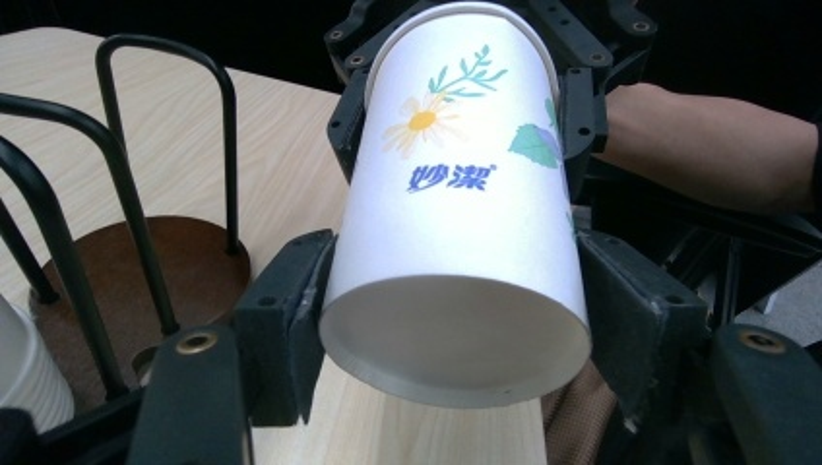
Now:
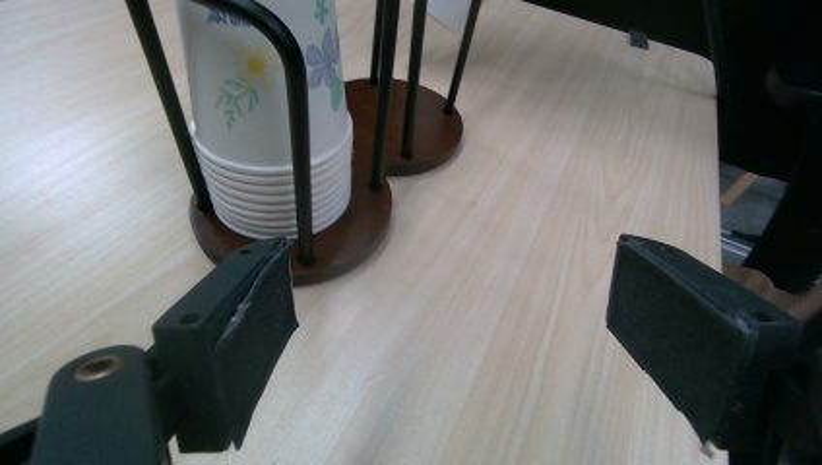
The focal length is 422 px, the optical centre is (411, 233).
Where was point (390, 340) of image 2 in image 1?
out of view
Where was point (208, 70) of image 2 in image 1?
out of view
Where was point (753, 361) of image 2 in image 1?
on the gripper
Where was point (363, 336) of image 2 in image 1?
out of view
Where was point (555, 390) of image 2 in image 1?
out of view
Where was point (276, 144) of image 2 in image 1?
out of view
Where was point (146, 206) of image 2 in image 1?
out of view
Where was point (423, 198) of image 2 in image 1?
hidden
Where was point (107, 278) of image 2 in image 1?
out of view
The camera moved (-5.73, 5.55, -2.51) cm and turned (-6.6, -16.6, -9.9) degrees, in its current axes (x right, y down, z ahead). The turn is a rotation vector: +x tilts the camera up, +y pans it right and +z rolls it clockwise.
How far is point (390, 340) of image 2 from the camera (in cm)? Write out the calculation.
Match in image 1: out of view, so can't triangulate
Depth: about 19.3 cm
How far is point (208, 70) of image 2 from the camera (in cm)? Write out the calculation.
Match in image 1: out of view, so can't triangulate
Depth: about 15.1 cm
